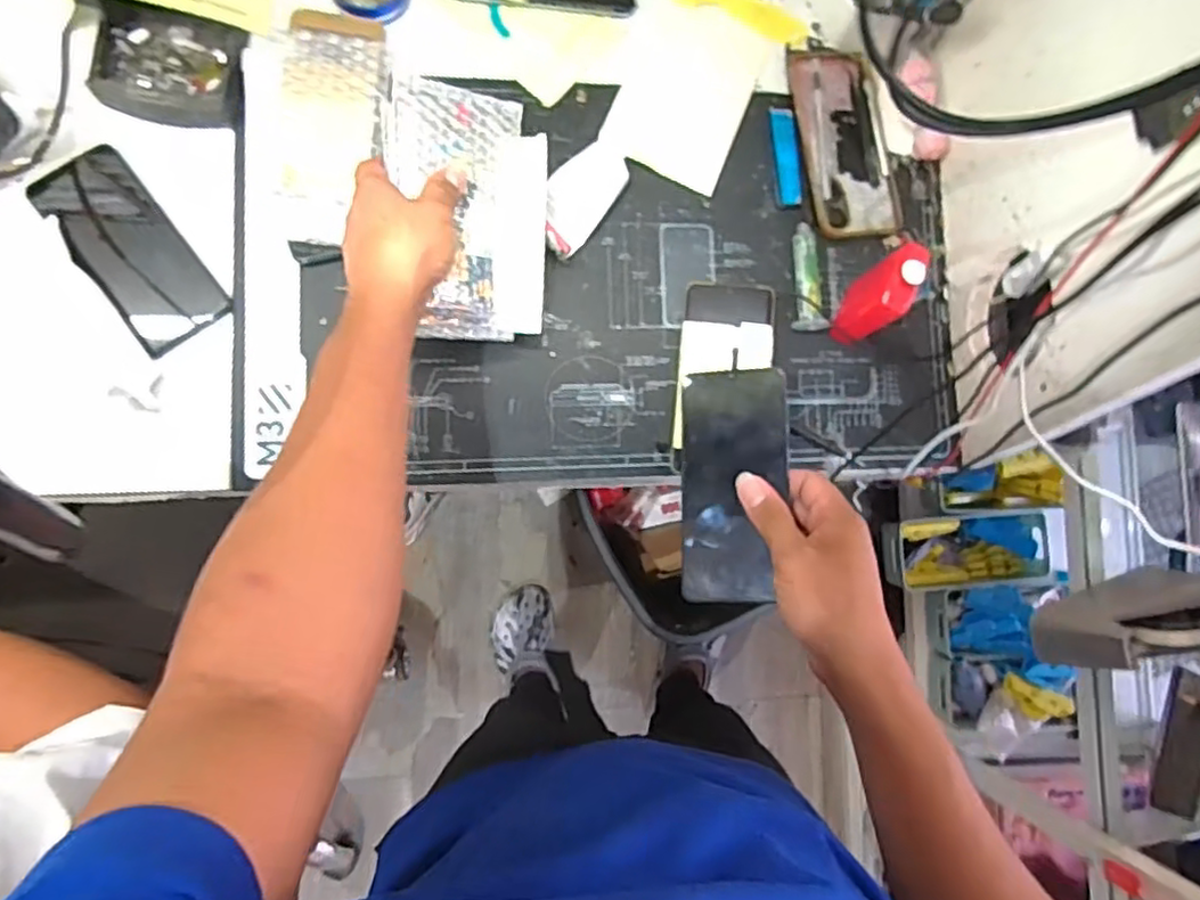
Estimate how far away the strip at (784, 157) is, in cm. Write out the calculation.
Edge pixels: (781, 108), (792, 207)
Real span ≈ 8.7 cm
Apparent span = sqrt((792 - 781)^2 + (207 - 108)^2) = 100 px
Focal length ≈ 720 px
Distance = focal length * real span / apparent span = 720 * 8.7 / 100 = 62.6 cm
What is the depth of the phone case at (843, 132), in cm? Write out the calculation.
Edge pixels: (823, 49), (861, 238)
Real span ≈ 17.0 cm
Apparent span = sqrt((861 - 823)^2 + (238 - 49)^2) = 193 px
Distance = focal length * real span / apparent span = 720 * 17.0 / 193 = 63.4 cm
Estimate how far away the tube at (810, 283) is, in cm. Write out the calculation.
Edge pixels: (809, 224), (811, 332)
Real span ≈ 9.2 cm
Apparent span = sqrt((811 - 809)^2 + (332 - 224)^2) = 108 px
Distance = focal length * real span / apparent span = 720 * 9.2 / 108 = 61.3 cm
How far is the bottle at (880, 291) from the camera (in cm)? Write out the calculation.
Edge pixels: (830, 336), (931, 254)
Real span ≈ 10.2 cm
Apparent span = sqrt((931 - 830)^2 + (336 - 254)^2) = 130 px
Distance = focal length * real span / apparent span = 720 * 10.2 / 130 = 56.5 cm
